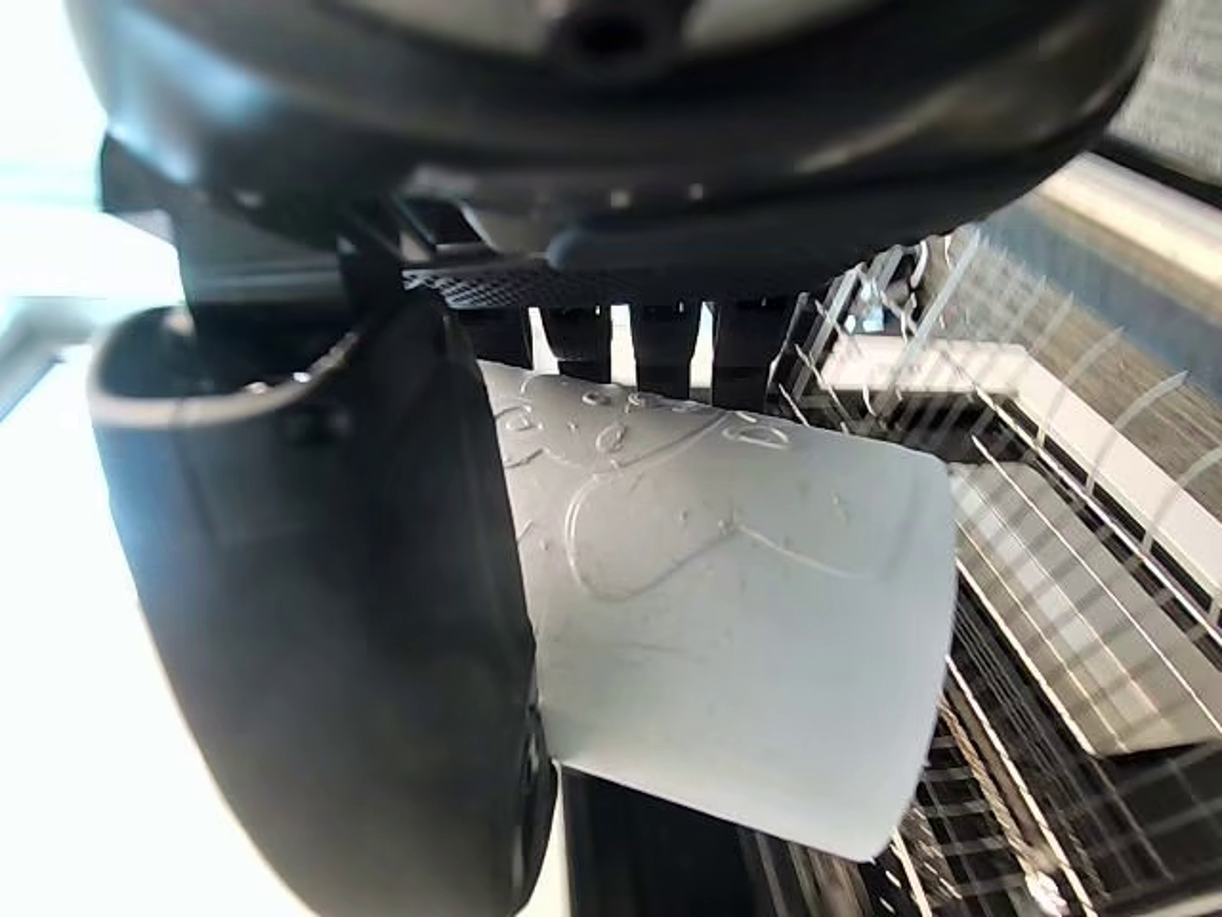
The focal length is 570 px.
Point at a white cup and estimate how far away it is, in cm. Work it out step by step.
Position in the image: (743, 610)
Edges: (656, 796), (735, 412)
Size in the image = sqrt((735 - 656)^2 + (796 - 412)^2) = 392 px
True size: about 5.8 cm
Distance = focal length * true size / size in the image = 570 * 5.8 / 392 = 8.4 cm
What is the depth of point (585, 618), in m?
0.08
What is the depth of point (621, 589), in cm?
8.0
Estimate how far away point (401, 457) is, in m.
0.05
